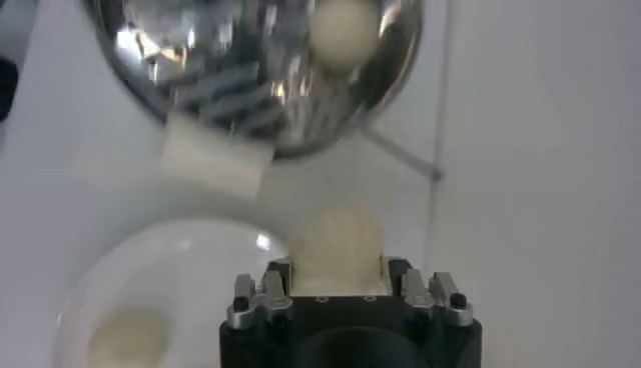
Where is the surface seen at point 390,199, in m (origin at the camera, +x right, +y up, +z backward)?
(0.109, -0.015, -0.537)

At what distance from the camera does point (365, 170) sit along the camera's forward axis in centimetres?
52.5

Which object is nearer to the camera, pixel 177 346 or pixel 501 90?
pixel 177 346

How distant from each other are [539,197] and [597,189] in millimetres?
174

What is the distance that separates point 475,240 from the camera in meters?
0.59

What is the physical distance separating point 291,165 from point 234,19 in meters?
0.21

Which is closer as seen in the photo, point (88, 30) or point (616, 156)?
point (88, 30)

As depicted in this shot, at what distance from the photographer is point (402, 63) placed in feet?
1.00

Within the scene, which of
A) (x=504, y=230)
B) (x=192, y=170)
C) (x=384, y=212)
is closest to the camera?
(x=192, y=170)

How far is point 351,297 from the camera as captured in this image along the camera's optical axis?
161mm

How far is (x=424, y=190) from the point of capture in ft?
1.83

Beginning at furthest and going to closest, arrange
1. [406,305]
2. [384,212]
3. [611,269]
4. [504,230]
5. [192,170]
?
[611,269] → [504,230] → [384,212] → [192,170] → [406,305]

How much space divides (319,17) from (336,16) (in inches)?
0.68

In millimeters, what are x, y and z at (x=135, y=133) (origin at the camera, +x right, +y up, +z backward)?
(-239, 72, -418)

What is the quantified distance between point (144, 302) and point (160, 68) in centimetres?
28.1

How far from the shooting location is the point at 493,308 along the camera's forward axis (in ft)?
1.94

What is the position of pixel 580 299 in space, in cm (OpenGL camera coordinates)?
(52.3, -22.2, -66.3)

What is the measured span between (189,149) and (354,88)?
0.18 m

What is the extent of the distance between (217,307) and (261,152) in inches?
10.26

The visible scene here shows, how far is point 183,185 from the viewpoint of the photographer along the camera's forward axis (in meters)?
0.43

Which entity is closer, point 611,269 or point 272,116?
point 272,116

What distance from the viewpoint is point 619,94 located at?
74.5 centimetres

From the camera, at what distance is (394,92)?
0.978ft
